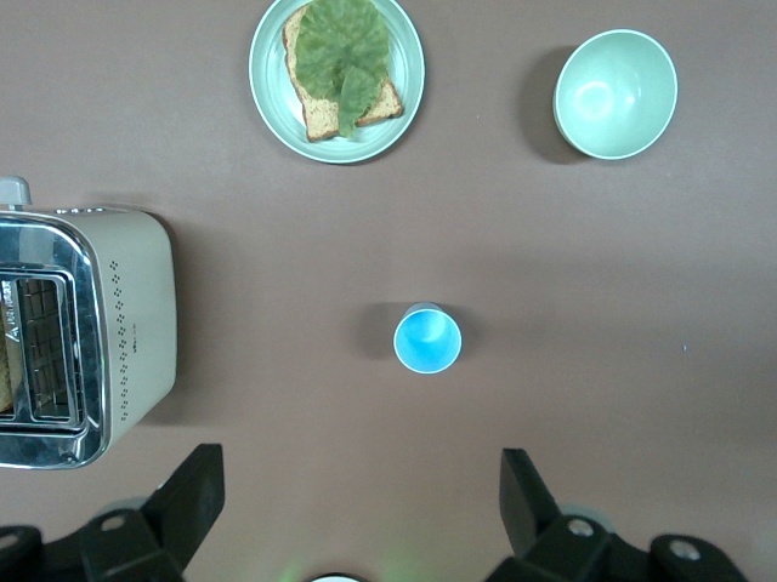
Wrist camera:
Q: The toaster relative to the end effector axis, up/down, as seen from the wrist camera? In centimeters, please.
A: 5.0 cm up
Q: How much do the fingers need to go left or right to get in line with the toaster? In centimeters, please.
A: 26.7 cm to the left
Q: Tell me the along-axis distance from the gripper's tips to the toaster. In centimeters, please.
A: Roughly 26.5 cm
